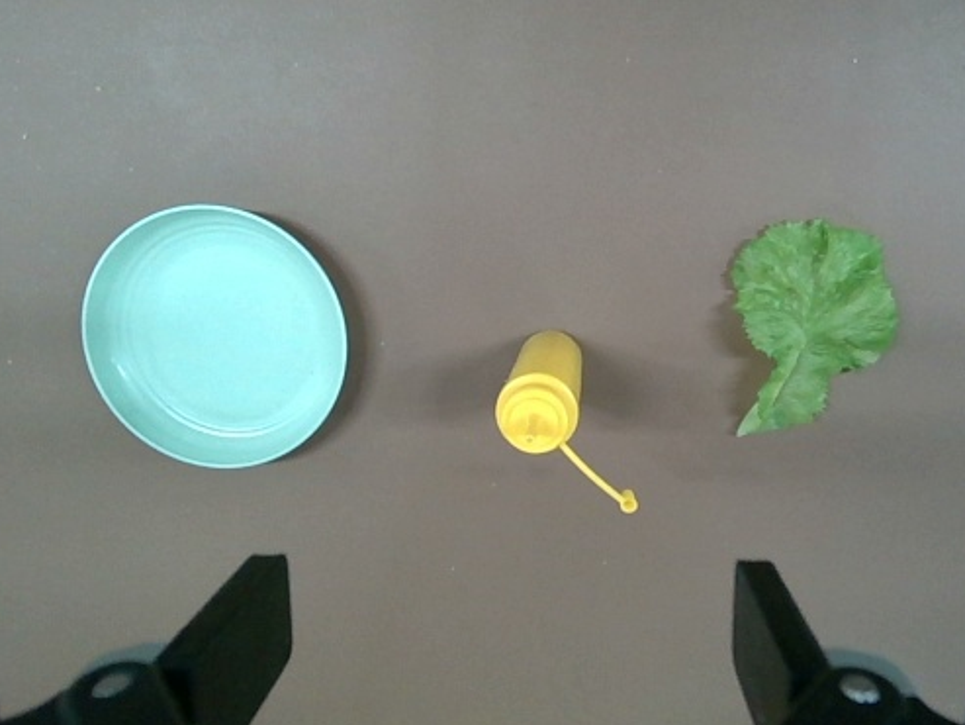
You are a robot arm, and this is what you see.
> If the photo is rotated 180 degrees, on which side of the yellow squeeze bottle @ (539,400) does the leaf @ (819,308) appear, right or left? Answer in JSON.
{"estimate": "left"}
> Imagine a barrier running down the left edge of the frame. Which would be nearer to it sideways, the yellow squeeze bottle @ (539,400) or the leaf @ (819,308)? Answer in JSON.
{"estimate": "the yellow squeeze bottle"}
